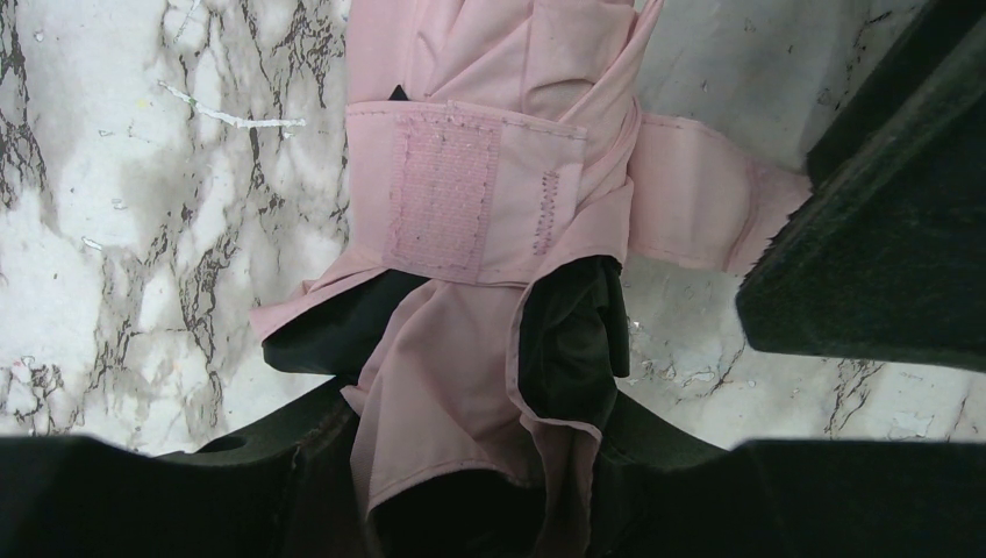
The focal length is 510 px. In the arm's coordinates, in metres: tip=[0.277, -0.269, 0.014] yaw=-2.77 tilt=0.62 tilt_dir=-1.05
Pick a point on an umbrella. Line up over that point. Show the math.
Umbrella: pixel (522, 179)
Spot straight below the gripper: (475, 340)
Gap right in the picture ≈ 0.016 m
Gap up in the picture ≈ 0.050 m
Picture right, in the arm's axes = (cos(yaw), sin(yaw)) = (cos(-2.77), sin(-2.77)) = (-0.932, -0.363)
Picture up, in the arm's axes = (-sin(yaw), cos(yaw)) = (0.363, -0.932)
Move = gap right × picture right + gap up × picture up = 0.016 × (-0.932, -0.363) + 0.050 × (0.363, -0.932) = (0.003, -0.052) m
New position = tip + move = (0.277, -0.269) + (0.003, -0.052) = (0.280, -0.321) m
Length of the move = √(0.003² + (-0.052)²) = 0.052 m
Lined up to begin with (within 0.02 m)? 0.052 ≥ 0.02, so no
